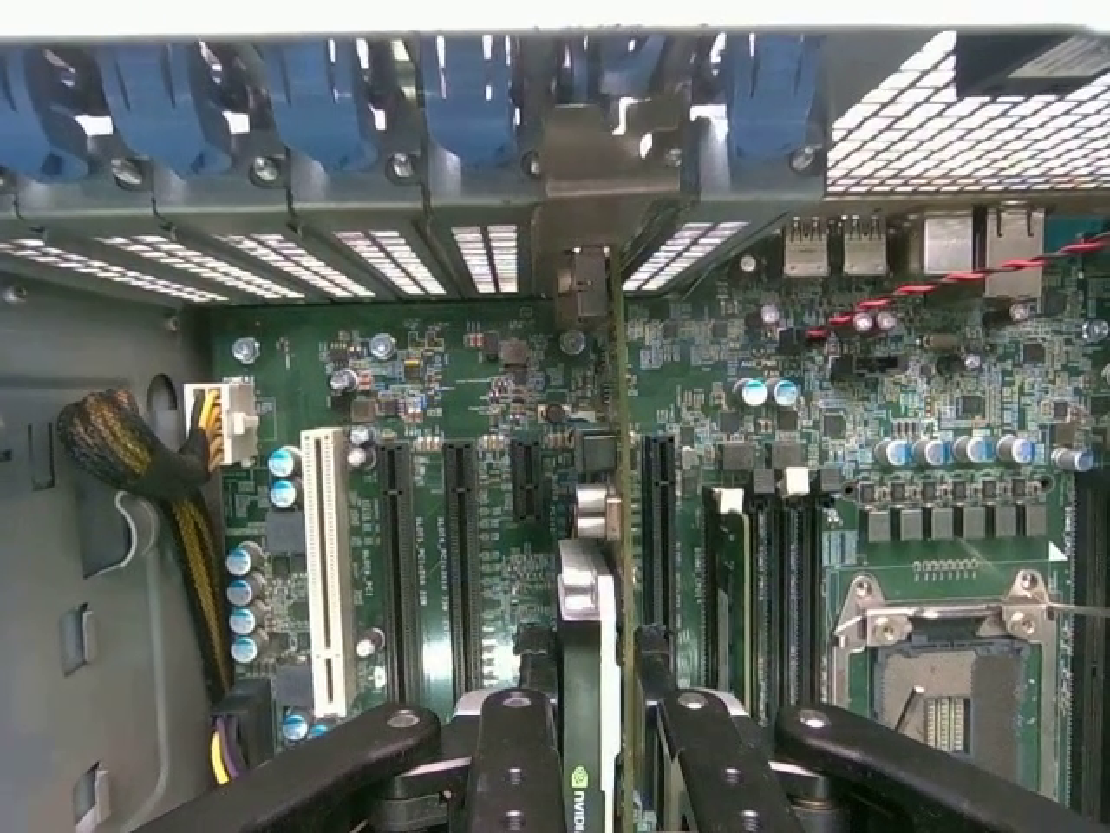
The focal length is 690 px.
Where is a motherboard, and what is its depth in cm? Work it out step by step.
Pixel: (854, 495)
Endpoints: (223, 492), (1072, 529)
Span in pixels = sqrt((1072 - 223)^2 + (529 - 492)^2) = 850 px
Physical span: about 27.5 cm
Depth = focal length * physical span / span in pixels = 690 * 27.5 / 850 = 22.3 cm
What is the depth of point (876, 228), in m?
0.198
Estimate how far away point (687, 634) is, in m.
0.219
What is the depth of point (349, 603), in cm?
20.9
